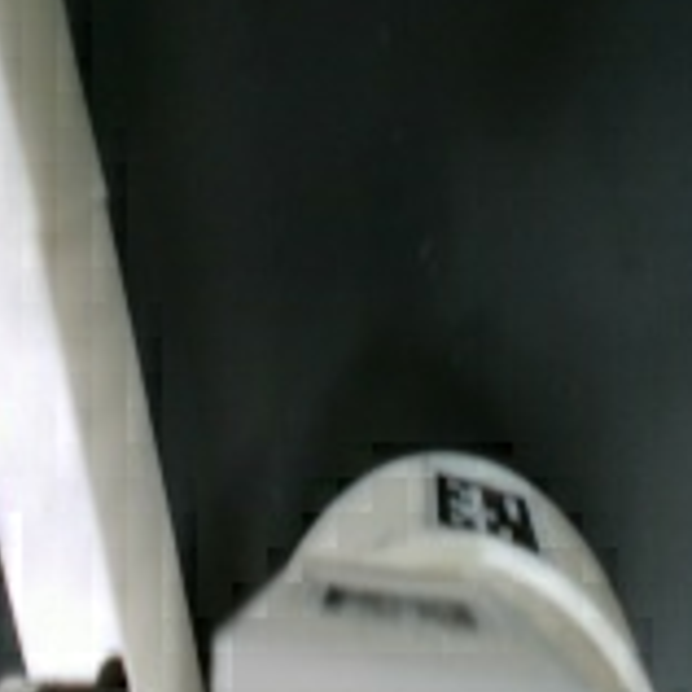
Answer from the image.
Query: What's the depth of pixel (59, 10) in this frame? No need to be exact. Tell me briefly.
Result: 15 cm or so.
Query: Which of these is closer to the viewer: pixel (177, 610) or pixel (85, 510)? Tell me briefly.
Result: Pixel (85, 510), by the look of it.
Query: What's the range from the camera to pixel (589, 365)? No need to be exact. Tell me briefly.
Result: 15 cm or so.
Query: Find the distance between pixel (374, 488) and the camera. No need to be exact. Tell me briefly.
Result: The camera is 15 cm from pixel (374, 488).
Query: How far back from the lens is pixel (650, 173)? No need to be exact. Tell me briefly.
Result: Somewhere near 15 cm.
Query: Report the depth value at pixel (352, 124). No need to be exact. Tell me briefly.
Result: Its depth is about 15 cm.
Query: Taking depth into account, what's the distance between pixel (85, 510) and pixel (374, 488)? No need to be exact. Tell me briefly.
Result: About 6 cm apart.
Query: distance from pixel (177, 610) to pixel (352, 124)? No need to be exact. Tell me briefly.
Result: It's about 7 cm.
